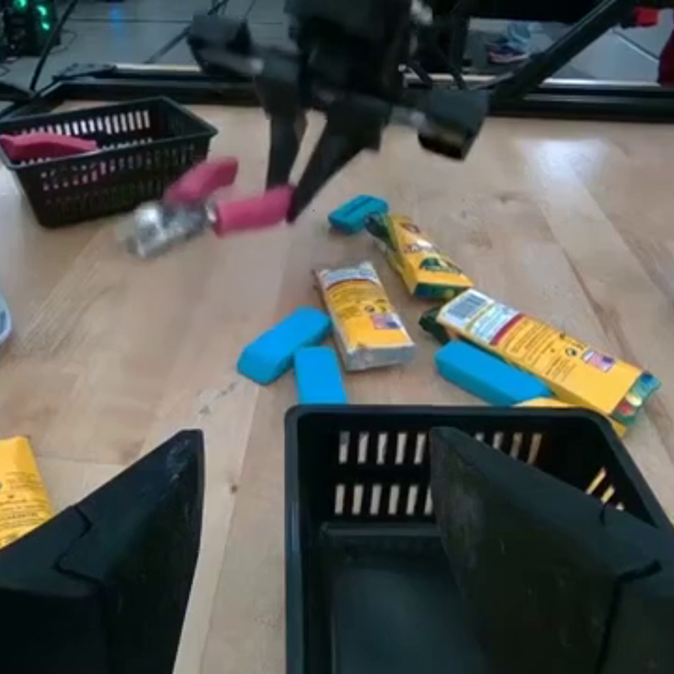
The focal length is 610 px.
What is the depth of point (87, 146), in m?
0.49
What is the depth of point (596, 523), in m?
0.07
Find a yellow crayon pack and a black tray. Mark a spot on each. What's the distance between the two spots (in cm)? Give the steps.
Yellow crayon pack: pixel (592, 380), depth ≈ 29.3 cm
Black tray: pixel (375, 618), depth ≈ 21.5 cm
Gap across the image ≈ 14.5 cm
Depth gap = 29.3 - 21.5 = 7.8 cm
Total distance = √(gap across the image² + depth gap²) = √(14.5² + 7.8²) = 16.5 cm
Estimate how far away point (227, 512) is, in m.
0.25
